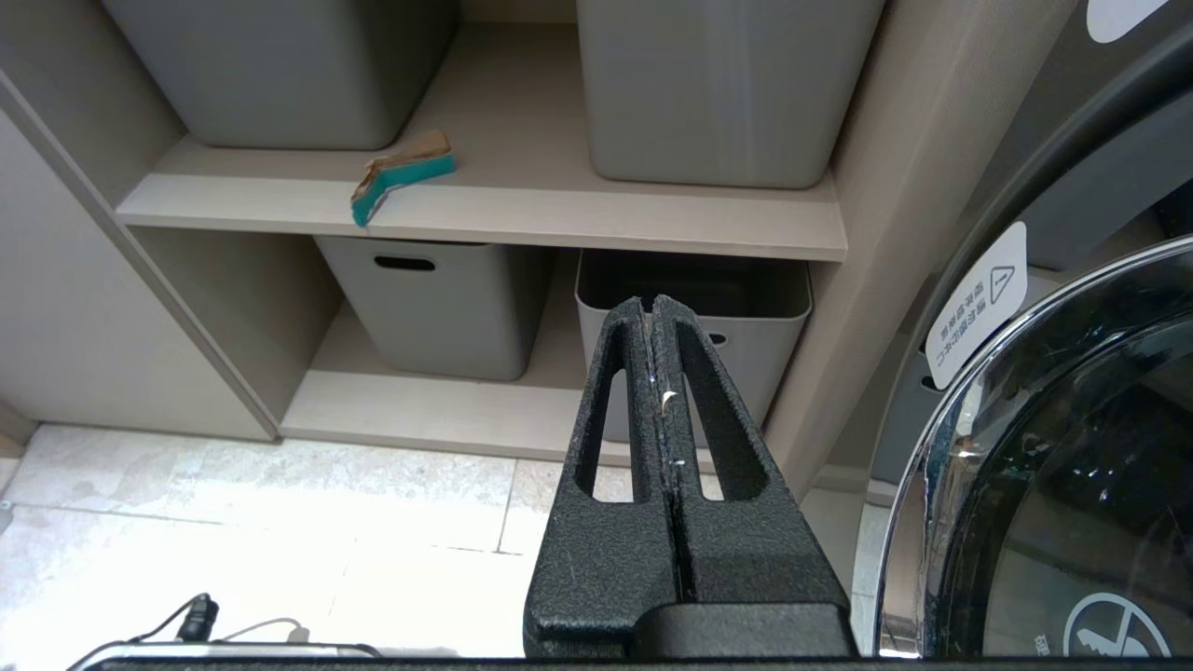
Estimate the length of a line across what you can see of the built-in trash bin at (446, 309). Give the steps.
Real span ≈ 27.4 cm
Endpoints: (352, 305), (541, 314)
Span in the image = sqrt((541 - 352)^2 + (314 - 305)^2) = 189 px
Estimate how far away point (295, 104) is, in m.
0.617
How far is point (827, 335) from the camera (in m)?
0.597
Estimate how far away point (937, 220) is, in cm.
44.7
